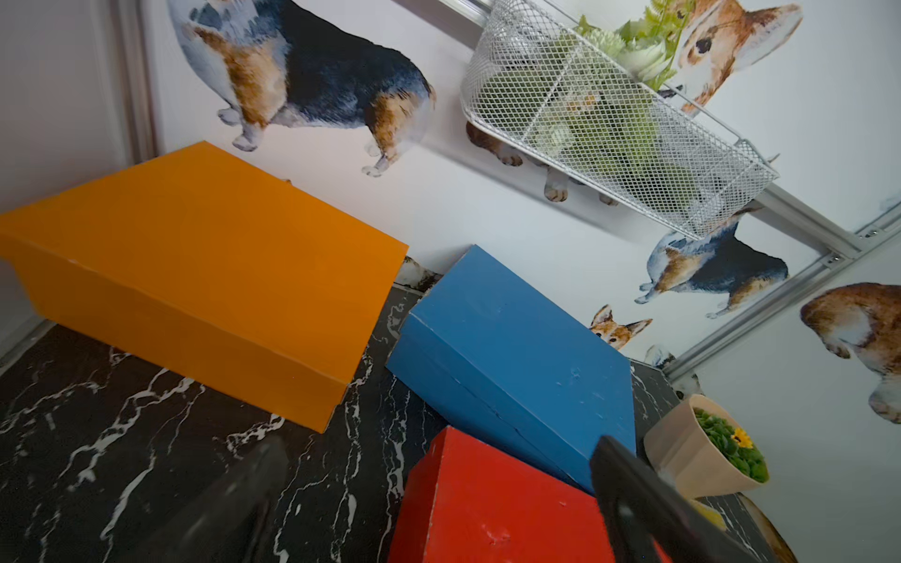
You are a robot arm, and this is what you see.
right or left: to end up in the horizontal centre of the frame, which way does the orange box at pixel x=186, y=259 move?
right
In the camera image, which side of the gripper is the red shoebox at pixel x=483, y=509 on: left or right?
right
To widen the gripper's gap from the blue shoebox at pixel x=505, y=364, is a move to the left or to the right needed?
left
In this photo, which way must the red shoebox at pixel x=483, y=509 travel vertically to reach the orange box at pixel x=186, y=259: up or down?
up
